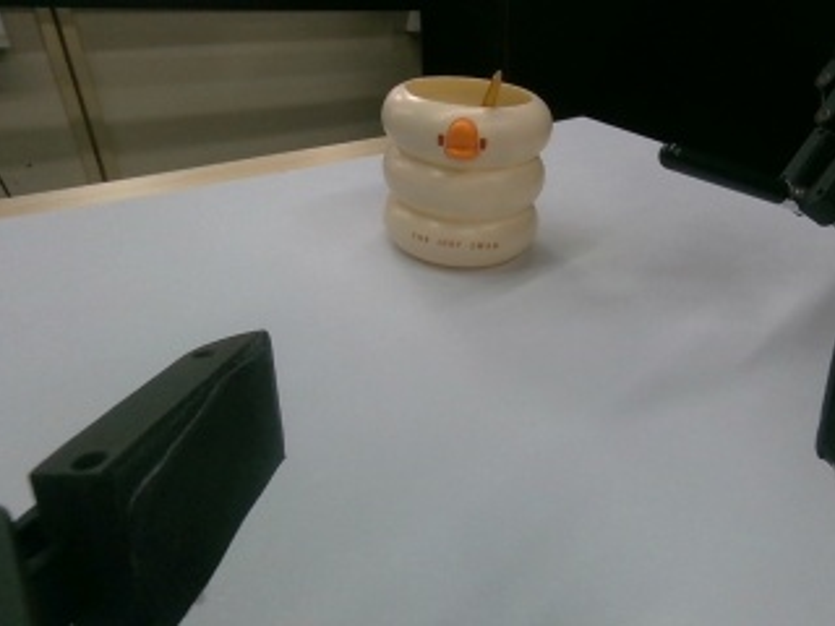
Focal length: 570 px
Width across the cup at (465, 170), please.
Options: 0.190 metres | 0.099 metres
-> 0.099 metres
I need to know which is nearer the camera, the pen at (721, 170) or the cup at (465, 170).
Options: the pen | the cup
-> the pen
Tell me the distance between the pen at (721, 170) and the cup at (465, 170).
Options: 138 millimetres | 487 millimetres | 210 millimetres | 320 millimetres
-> 138 millimetres
